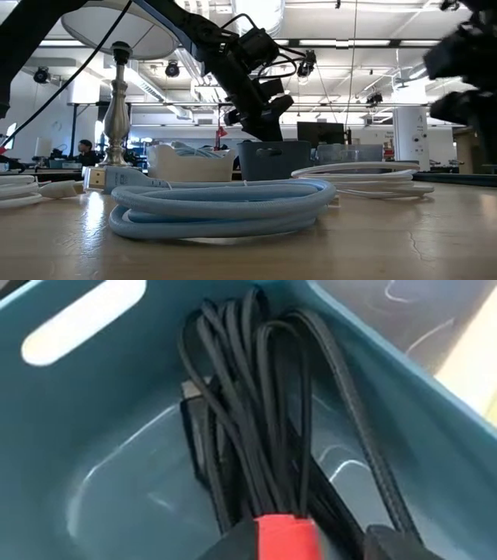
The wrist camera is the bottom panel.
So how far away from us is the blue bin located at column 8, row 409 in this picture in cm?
about 16.8 cm
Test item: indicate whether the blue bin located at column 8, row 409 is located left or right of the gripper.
left
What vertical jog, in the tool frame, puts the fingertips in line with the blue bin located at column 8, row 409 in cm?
1.4 cm up
